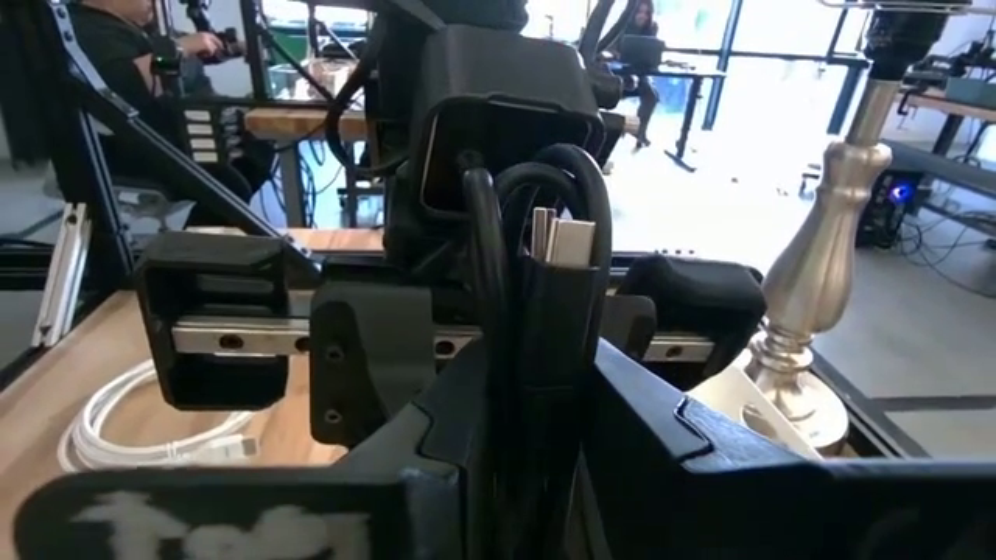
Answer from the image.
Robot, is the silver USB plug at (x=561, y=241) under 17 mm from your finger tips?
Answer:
No
